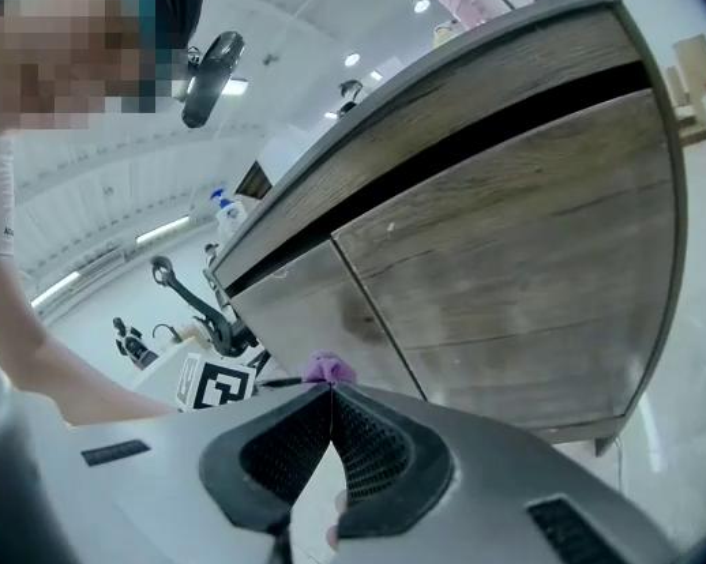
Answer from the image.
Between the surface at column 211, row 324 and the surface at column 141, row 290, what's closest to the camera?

The surface at column 211, row 324

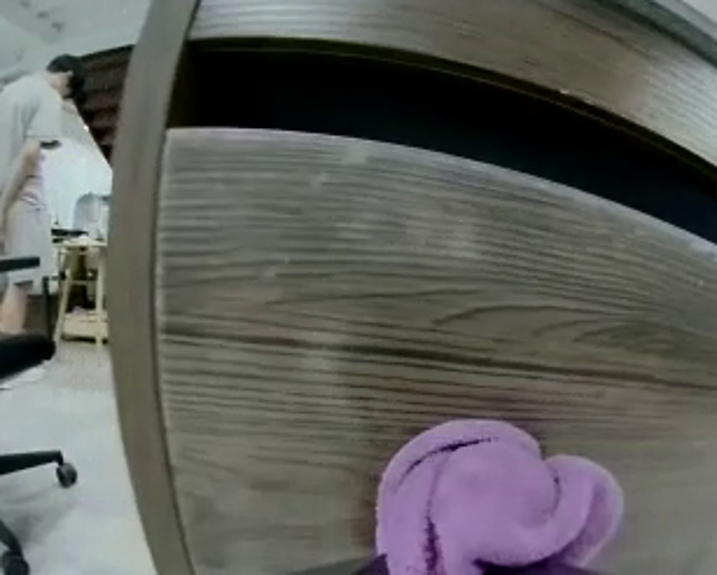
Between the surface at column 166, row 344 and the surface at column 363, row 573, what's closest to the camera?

The surface at column 363, row 573

